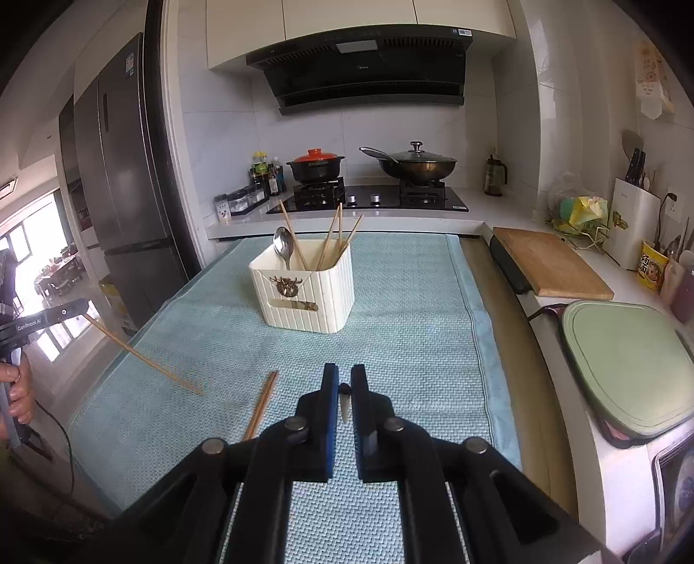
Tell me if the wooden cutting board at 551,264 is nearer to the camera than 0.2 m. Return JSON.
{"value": false}
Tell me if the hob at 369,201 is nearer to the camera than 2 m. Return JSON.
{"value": true}
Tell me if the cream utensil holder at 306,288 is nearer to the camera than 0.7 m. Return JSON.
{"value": true}
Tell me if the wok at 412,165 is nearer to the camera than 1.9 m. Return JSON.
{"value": true}
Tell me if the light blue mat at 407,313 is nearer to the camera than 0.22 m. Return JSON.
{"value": false}
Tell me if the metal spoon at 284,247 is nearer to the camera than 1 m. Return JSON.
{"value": true}
